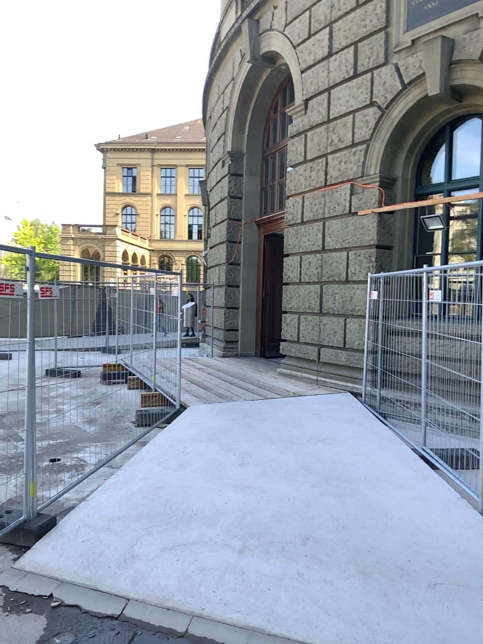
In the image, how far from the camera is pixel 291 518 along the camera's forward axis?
3801 millimetres

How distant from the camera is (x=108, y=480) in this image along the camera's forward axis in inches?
174

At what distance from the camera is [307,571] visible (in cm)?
315

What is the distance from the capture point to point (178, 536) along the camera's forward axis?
354cm

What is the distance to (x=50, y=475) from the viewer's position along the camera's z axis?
15.2 ft

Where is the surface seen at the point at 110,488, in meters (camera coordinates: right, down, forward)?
(-1.02, 1.36, 4.21)

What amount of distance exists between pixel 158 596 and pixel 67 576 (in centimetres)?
55

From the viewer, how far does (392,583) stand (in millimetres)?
3031

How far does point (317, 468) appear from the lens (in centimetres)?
472

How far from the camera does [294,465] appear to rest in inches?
188

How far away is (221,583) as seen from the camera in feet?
9.96

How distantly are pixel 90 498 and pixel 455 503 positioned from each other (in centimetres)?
280

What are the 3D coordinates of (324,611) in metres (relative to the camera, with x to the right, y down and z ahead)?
(0.44, 1.55, 2.80)

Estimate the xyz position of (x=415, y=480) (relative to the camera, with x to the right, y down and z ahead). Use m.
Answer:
(1.47, 1.40, 4.52)
